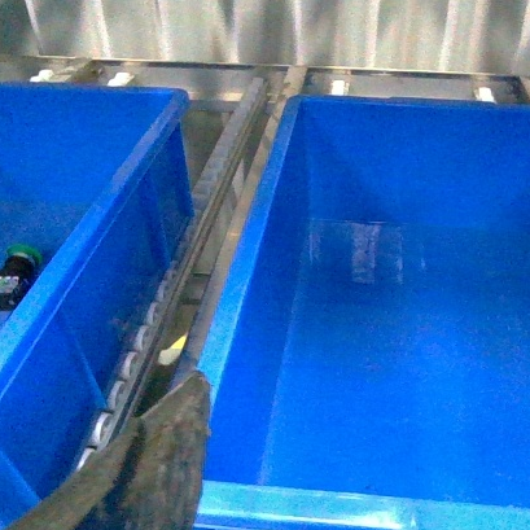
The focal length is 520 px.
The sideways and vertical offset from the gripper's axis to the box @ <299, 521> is 19 mm left and 143 mm down.
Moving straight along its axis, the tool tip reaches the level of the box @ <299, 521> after 69 mm.
